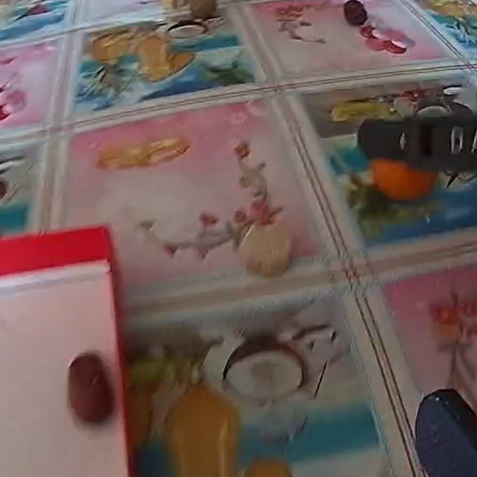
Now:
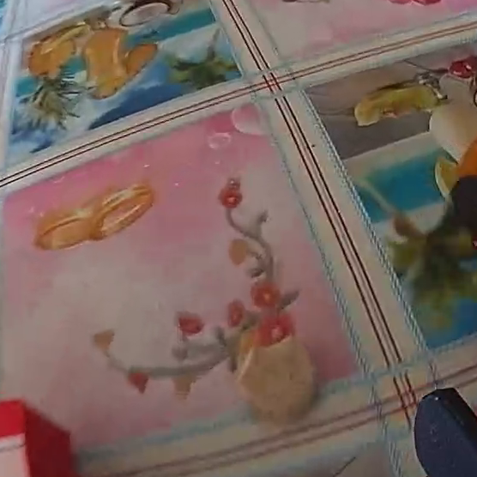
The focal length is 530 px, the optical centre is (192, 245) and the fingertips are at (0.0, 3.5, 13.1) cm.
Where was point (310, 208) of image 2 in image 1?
[295, 163]
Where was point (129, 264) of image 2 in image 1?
[166, 183]
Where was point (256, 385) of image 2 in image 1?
[251, 255]
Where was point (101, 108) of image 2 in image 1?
[150, 88]
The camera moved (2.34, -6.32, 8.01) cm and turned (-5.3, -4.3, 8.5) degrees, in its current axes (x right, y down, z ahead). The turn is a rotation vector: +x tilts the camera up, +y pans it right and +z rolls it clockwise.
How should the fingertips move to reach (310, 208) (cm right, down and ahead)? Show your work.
Match in image 1: (295, 163)
Lens distortion: small
With the camera's turn undone = (295, 163) rotated by (5.3, 4.3, -8.5) degrees = (322, 92)
Parallax in y = 92 - 208 = -116 px
Pixels from centre = 92 - 245 = -153 px
Depth = (focal length * move down - pixels from centre * move ahead) / parallax = (530 * (-6.32) - (-153) * 8.01) / (-116) = (-3349.6 - (-1225.53)) / (-116) = -2124.07 / (-116) = 18.3 cm
Right of the camera = (x - centre x) * depth / focal length = (310 - 192) * 18.3 / 530 = 4.1 cm
Down from the camera = (y - centre y) * depth / focal length = (208 - 245) * 18.3 / 530 = -1.3 cm
From the fingertips = (right, down, depth) - fingertips = (4.1, -1.3, 18.3) - (0.0, 3.5, 13.1) = (4.1, -4.8, 5.2) cm
Between the fingers? no
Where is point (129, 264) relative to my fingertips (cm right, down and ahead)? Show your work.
Match in image 1: (166, 183)
Lens distortion: small
With the camera's turn undone = (166, 183) rotated by (5.3, 4.3, -8.5) degrees = (193, 135)
Parallax in y = 135 - 264 = -129 px
Pixels from centre = 135 - 245 = -110 px
Depth = (focal length * move down - pixels from centre * move ahead) / parallax = (530 * (-6.32) - (-110) * 8.01) / (-129) = (-3349.6 - (-881.1)) / (-129) = -2468.5 / (-129) = 19.1 cm
Right of the camera = (x - centre x) * depth / focal length = (129 - 192) * 19.1 / 530 = -2.3 cm
Down from the camera = (y - centre y) * depth / focal length = (264 - 245) * 19.1 / 530 = 0.7 cm
From the fingertips = (right, down, depth) - fingertips = (-2.3, 0.7, 19.1) - (0.0, 3.5, 13.1) = (-2.3, -2.8, 6.0) cm
Between the fingers? no
